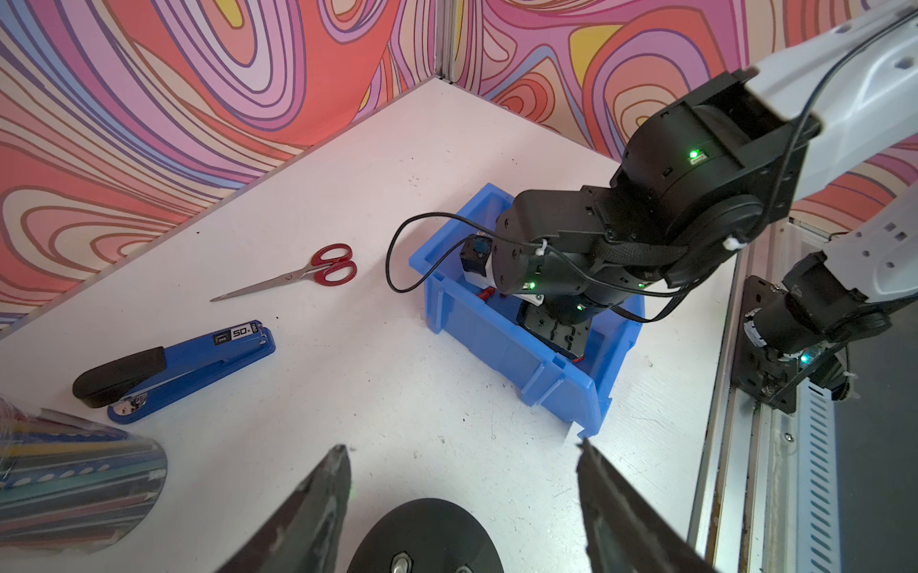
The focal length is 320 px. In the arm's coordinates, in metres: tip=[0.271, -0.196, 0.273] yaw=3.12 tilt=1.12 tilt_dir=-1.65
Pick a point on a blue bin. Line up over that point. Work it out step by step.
Blue bin: pixel (501, 343)
Spot straight below the gripper: (437, 509)
Error right in the picture ≈ 0.060 m
Error up in the picture ≈ 0.131 m
Picture right, in the arm's axes = (cos(yaw), sin(yaw)) = (cos(3.12), sin(3.12)) = (-1.000, 0.022)
Picture up, in the arm's axes = (-sin(yaw), cos(yaw)) = (-0.022, -1.000)
Move = error right × picture right + error up × picture up = 0.060 × (-1.000, 0.022) + 0.131 × (-0.022, -1.000) = (-0.063, -0.130) m
Target = tip + move = (0.271, -0.196) + (-0.063, -0.130) = (0.208, -0.326) m
Length of the move = √((-0.063)² + (-0.130)²) = 0.144 m
Lined up to begin with (within 0.02 m)? 0.144 ≥ 0.02, so no
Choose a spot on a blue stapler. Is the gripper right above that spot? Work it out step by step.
Blue stapler: pixel (173, 365)
Spot straight below the gripper: (437, 509)
Error right in the picture ≈ -0.260 m
Error up in the picture ≈ 0.112 m
Picture right, in the arm's axes = (cos(yaw), sin(yaw)) = (cos(3.12), sin(3.12)) = (-1.000, 0.022)
Picture up, in the arm's axes = (-sin(yaw), cos(yaw)) = (-0.022, -1.000)
Move = error right × picture right + error up × picture up = -0.260 × (-1.000, 0.022) + 0.112 × (-0.022, -1.000) = (0.258, -0.118) m
Target = tip + move = (0.271, -0.196) + (0.258, -0.118) = (0.529, -0.314) m
Length of the move = √(0.258² + (-0.118)²) = 0.284 m
Lined up (within 0.02 m)? 0.284 ≥ 0.02, so no
